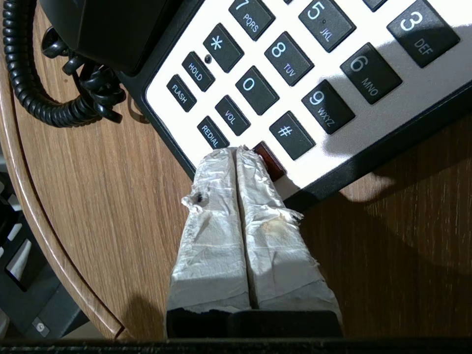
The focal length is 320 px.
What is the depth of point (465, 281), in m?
0.129
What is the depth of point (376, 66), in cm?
9.0
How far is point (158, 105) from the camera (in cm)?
14.5
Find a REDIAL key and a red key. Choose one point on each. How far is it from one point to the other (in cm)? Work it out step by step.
REDIAL key: pixel (212, 133), depth ≈ 13.2 cm
Red key: pixel (271, 159), depth ≈ 12.0 cm
Gap across the image ≈ 2.5 cm
Depth gap = 13.2 - 12.0 = 1.2 cm
Total distance = sqrt(gap across the image^2 + depth gap^2) = sqrt(2.5^2 + 1.2^2) = 2.8 cm
